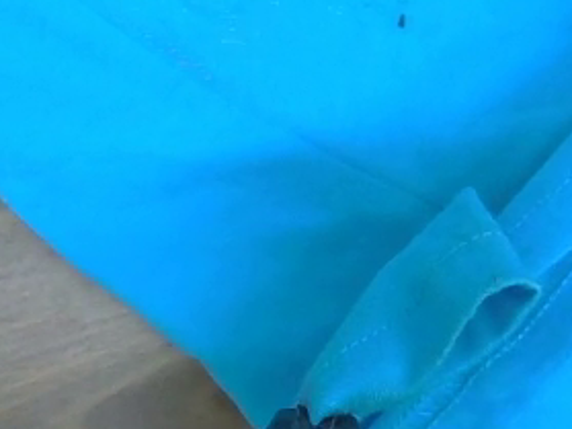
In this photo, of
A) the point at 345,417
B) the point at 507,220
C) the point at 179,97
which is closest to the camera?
the point at 345,417

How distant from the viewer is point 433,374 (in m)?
0.14

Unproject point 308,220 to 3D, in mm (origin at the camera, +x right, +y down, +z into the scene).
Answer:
(6, 2, 198)

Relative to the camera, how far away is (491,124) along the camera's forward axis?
0.20 meters

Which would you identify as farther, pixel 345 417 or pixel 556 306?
pixel 556 306

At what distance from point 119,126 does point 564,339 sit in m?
0.12

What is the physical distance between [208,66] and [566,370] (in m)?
0.12

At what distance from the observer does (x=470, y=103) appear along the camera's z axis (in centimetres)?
20.0

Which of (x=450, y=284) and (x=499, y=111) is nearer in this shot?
(x=450, y=284)

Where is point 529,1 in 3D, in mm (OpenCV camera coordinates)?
(60, -52, 202)

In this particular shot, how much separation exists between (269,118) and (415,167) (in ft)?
0.12

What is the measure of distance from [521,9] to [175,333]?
117 millimetres

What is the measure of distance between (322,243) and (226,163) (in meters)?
0.03

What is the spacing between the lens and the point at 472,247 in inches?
5.69

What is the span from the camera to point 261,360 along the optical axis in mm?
196

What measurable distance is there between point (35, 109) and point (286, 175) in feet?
0.20

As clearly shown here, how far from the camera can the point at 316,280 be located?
0.649 feet

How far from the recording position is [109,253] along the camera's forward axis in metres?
0.20

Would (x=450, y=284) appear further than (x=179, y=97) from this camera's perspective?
No

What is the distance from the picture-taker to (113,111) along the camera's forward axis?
7.68 inches

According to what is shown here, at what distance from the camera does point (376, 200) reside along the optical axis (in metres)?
0.20

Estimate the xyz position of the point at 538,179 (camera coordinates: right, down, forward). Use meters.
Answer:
(0.052, -0.007, 0.164)

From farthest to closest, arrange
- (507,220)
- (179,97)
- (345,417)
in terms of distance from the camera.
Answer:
(179,97), (507,220), (345,417)
